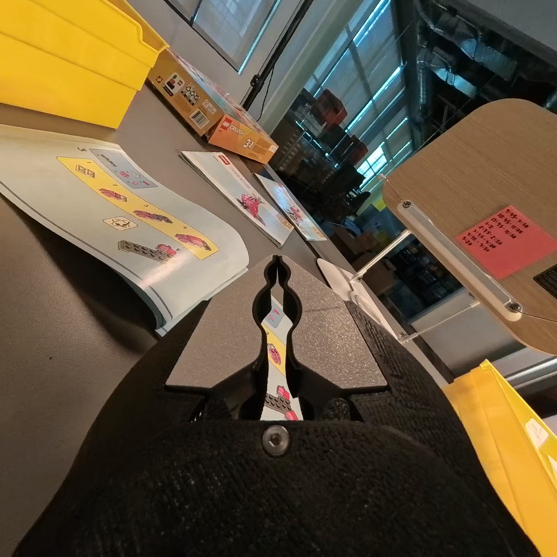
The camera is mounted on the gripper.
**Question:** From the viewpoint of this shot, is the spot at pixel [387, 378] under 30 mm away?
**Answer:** nope

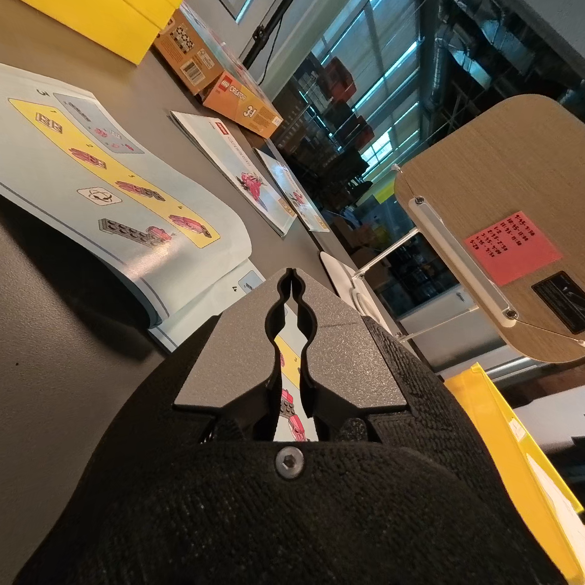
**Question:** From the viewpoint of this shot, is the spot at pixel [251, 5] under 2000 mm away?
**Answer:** nope

